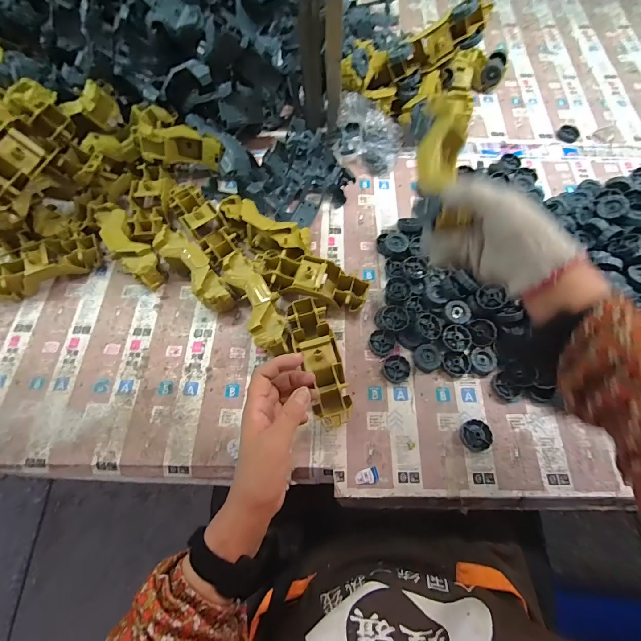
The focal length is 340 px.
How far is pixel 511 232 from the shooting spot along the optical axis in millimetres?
330

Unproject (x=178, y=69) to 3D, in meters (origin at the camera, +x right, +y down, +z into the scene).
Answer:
(-0.236, -0.418, 0.559)

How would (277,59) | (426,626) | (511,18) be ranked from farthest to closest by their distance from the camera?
(511,18)
(277,59)
(426,626)

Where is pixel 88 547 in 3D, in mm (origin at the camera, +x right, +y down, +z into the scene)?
(-715, 701, 1037)

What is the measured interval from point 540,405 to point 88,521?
131.1 cm

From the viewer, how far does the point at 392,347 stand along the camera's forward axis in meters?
0.49

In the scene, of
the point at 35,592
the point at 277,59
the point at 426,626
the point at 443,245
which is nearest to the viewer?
the point at 426,626

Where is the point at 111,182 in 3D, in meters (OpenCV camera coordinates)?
(-0.357, -0.235, 0.574)

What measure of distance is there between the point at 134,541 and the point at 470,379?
1119 millimetres

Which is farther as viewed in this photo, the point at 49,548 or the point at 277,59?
the point at 49,548

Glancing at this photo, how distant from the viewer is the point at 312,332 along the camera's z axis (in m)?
0.49

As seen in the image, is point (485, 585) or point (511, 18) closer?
point (485, 585)

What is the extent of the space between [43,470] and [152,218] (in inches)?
15.49

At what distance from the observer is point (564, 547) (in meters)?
1.01

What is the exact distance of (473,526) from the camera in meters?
0.51

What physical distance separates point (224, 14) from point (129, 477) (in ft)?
2.47

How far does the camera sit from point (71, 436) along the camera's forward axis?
46.1cm

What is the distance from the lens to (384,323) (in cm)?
48.7

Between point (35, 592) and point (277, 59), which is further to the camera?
point (35, 592)

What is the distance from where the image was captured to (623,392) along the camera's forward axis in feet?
0.89

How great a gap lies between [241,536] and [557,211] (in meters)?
0.64

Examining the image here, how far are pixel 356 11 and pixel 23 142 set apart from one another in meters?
0.77

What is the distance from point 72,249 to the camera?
550 millimetres
